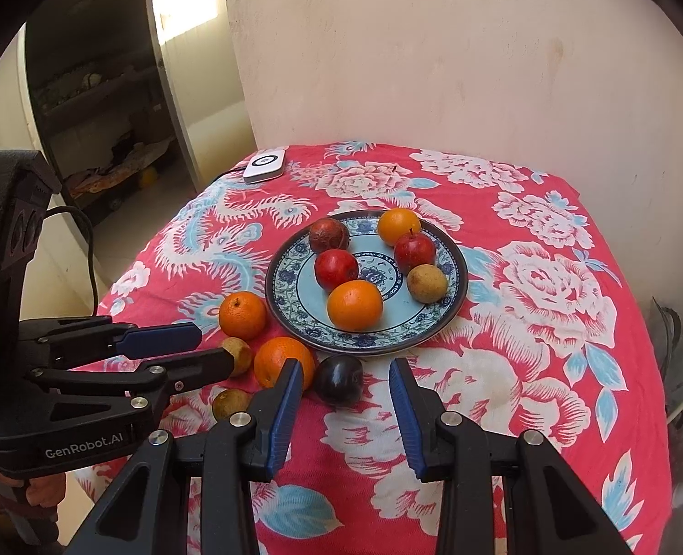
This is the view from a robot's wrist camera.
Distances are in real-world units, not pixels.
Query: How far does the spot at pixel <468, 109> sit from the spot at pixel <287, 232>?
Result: 32.6 cm.
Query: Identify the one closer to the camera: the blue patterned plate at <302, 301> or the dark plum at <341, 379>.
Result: The dark plum.
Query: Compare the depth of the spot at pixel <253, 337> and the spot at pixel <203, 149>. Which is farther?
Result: The spot at pixel <203, 149>.
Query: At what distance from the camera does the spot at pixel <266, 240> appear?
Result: 27.2 cm.
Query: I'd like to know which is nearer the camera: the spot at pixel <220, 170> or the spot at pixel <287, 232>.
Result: The spot at pixel <287, 232>.
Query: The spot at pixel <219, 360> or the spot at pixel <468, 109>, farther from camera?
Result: The spot at pixel <468, 109>.
